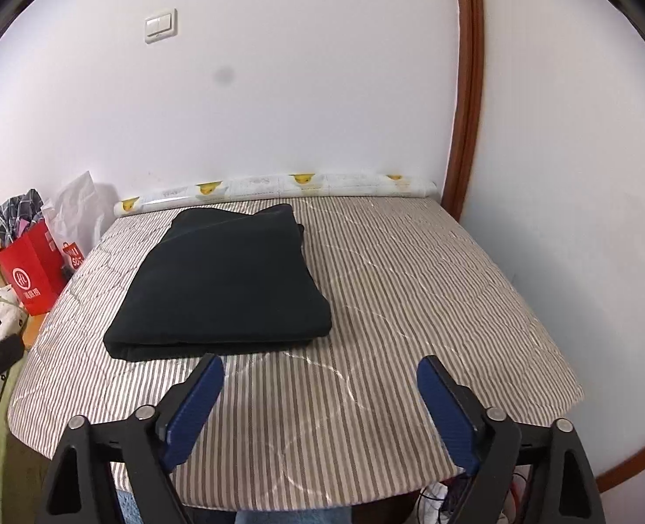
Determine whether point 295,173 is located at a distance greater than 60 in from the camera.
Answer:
No.
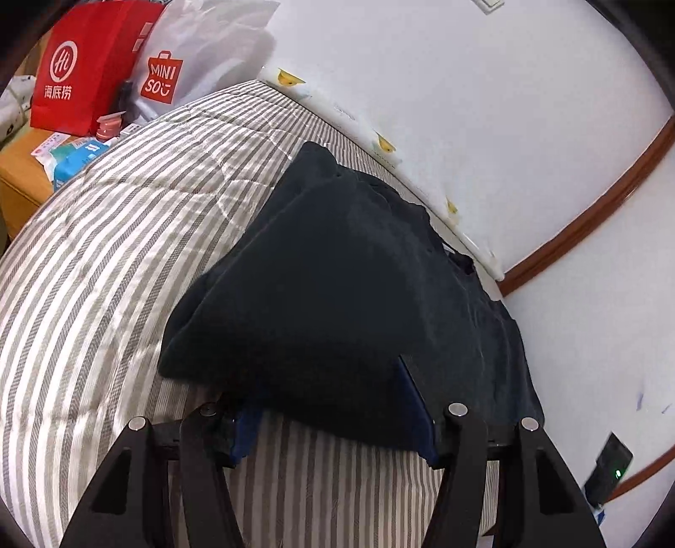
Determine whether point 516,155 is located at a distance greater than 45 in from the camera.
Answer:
No.
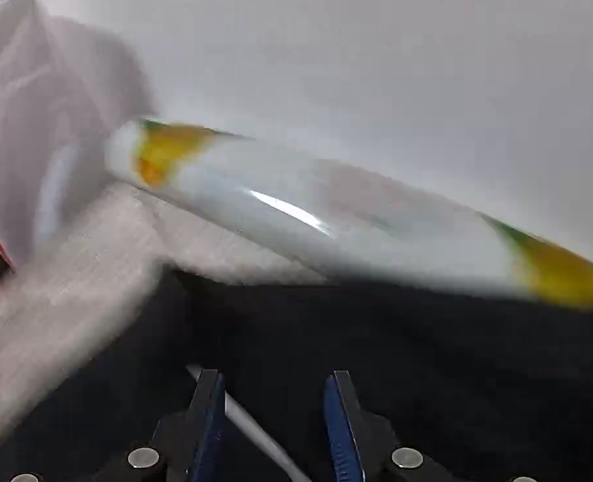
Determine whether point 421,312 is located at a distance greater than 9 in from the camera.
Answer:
No.
